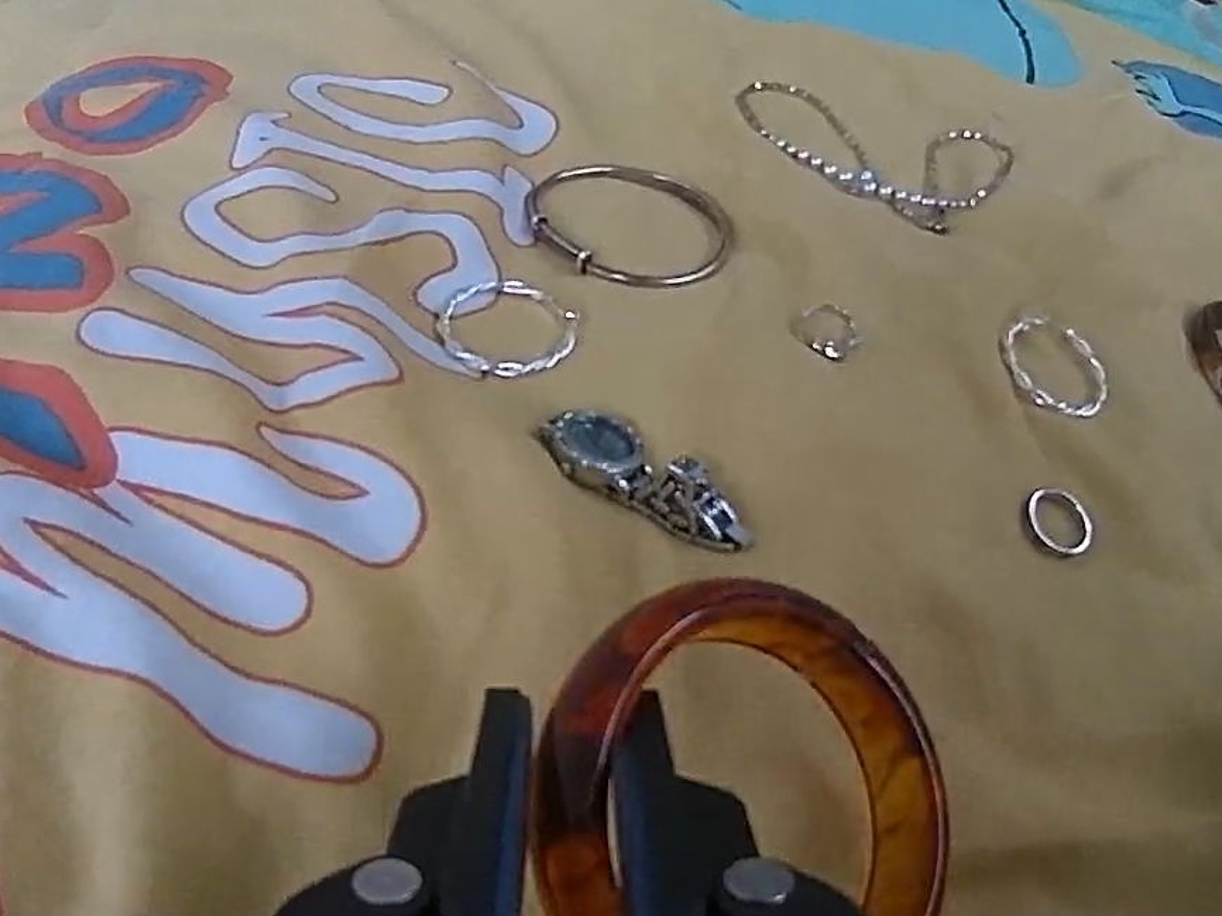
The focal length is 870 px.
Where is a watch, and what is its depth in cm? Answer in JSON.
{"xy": [597, 450], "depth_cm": 21.0}
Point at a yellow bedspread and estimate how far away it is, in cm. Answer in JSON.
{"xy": [9, 534], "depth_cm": 17.0}
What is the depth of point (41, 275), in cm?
23.2
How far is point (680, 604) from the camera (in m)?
0.132
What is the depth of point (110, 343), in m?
0.210
